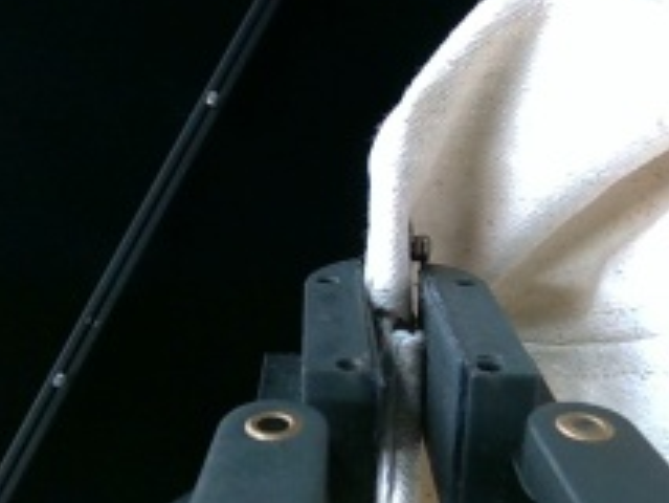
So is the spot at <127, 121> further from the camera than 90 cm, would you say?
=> yes
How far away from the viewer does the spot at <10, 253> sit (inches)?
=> around 42.9 in
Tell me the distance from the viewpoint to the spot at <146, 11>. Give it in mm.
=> around 1152 mm
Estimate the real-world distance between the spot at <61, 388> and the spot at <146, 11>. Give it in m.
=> around 0.639 m
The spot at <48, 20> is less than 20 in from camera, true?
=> no
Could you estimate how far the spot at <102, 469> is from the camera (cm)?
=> around 111.7 cm
